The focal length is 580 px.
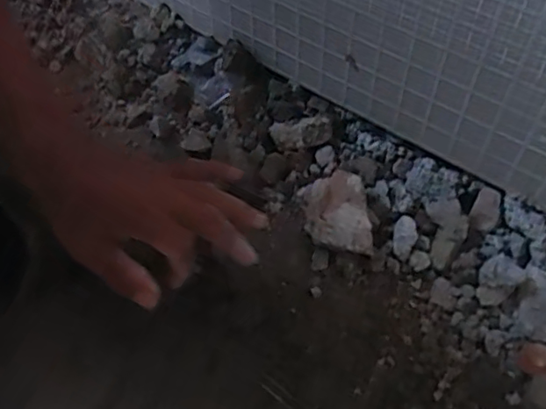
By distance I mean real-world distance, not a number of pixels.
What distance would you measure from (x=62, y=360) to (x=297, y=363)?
17.8cm

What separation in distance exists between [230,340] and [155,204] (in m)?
0.125

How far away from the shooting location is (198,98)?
53.6cm

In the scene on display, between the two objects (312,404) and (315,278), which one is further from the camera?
(315,278)

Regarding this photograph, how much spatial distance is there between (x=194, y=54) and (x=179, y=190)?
0.201 metres

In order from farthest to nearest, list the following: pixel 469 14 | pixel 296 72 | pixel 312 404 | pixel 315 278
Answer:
pixel 296 72 → pixel 315 278 → pixel 312 404 → pixel 469 14

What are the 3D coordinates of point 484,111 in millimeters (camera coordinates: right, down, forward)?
(150, -66, 409)

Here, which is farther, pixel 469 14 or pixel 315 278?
pixel 315 278

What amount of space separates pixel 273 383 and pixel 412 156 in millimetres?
221

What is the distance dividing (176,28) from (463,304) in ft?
1.189

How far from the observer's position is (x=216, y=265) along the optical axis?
18.41 inches

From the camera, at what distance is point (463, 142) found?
0.441m

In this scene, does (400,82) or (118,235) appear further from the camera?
(400,82)

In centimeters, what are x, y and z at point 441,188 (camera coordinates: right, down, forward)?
(13.6, -1.3, 46.4)

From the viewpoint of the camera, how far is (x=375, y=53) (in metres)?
0.435

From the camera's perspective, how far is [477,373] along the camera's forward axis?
42.9 centimetres

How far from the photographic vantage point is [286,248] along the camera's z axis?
474 mm

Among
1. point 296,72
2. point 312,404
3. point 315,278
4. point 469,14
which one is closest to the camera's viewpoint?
point 469,14

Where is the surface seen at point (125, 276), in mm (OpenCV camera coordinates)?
(-97, 47, 380)

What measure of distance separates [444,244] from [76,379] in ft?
0.990

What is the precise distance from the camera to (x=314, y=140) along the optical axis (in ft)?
1.642

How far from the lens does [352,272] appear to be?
458mm

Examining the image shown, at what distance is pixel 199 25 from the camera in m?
0.551
